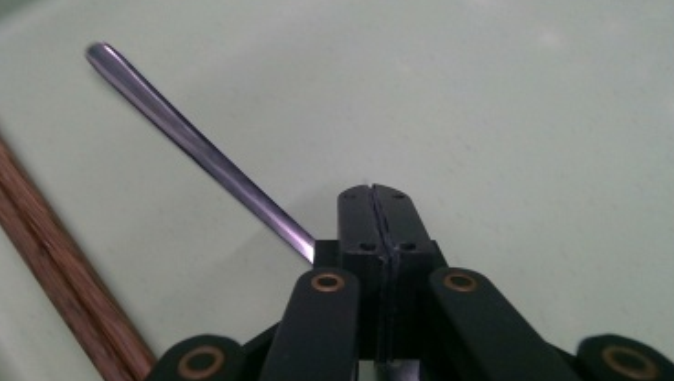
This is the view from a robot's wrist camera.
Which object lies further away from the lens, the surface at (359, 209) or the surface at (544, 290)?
The surface at (544, 290)
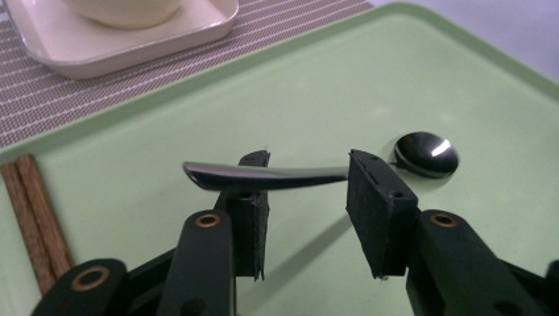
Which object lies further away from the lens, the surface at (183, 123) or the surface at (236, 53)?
The surface at (236, 53)
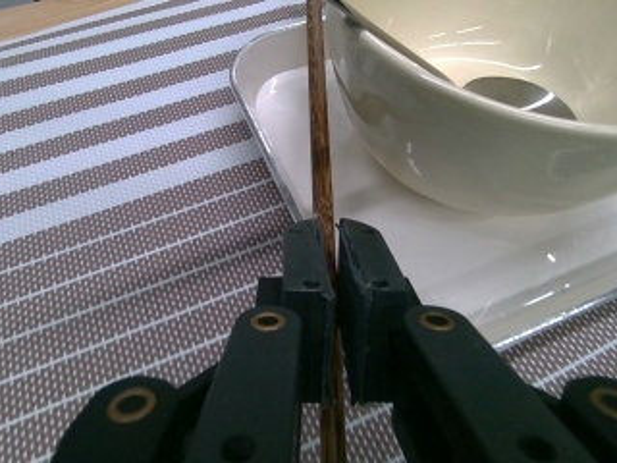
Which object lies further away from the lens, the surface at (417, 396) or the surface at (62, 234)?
The surface at (62, 234)
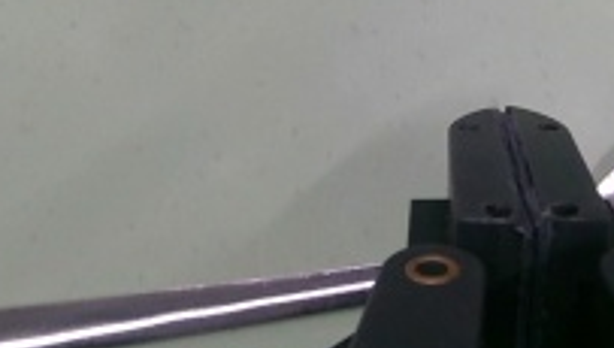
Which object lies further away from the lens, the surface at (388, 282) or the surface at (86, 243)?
The surface at (86, 243)
